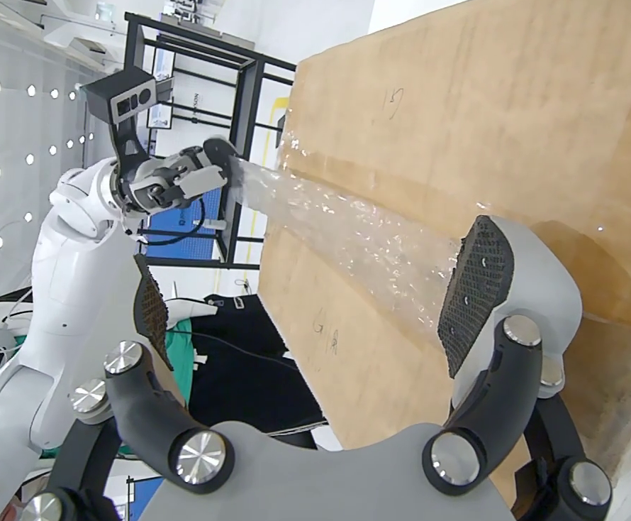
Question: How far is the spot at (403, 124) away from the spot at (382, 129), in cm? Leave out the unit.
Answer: 1.9

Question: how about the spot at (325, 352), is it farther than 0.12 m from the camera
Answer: Yes.

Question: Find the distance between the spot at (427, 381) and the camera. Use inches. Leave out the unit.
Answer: 5.8

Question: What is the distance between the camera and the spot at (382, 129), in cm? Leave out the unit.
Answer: 18.2

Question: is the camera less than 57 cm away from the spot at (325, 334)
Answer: Yes.

